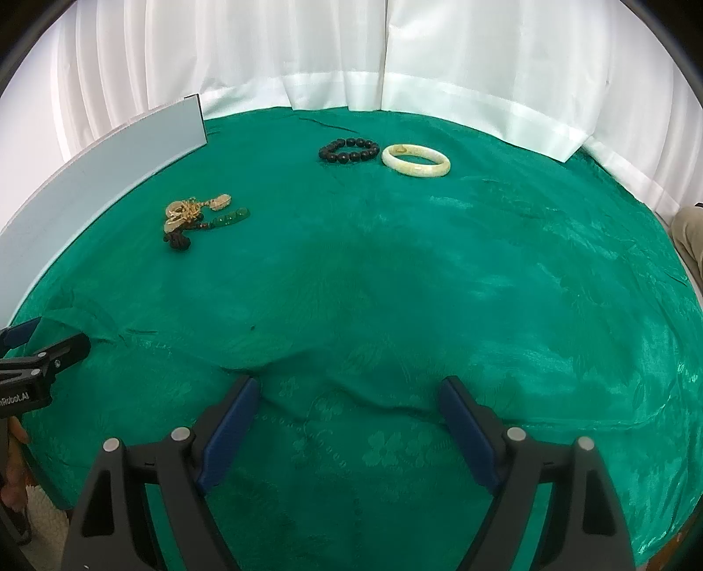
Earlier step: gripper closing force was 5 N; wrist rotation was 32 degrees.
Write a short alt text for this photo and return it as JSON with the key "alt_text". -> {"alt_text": "Gripper jaws over a green cloth with bracelets and beaded jewellery, in front of white curtains"}
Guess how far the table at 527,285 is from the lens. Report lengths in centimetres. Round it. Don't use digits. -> fifteen centimetres
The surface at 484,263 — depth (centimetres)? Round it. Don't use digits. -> sixteen centimetres
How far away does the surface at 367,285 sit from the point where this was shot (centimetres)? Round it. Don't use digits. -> fifteen centimetres
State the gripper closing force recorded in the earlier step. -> 5 N
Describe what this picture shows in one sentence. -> A wide-angle view from a gripper shows a green cloth-covered surface with a dark beaded bracelet, a pale ring-shaped bangle and a small cluster of beaded jewellery near the far side, with white curtains behind.
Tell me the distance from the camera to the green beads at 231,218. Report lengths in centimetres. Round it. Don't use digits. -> twenty centimetres
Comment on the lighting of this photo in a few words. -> Bright and fairly even
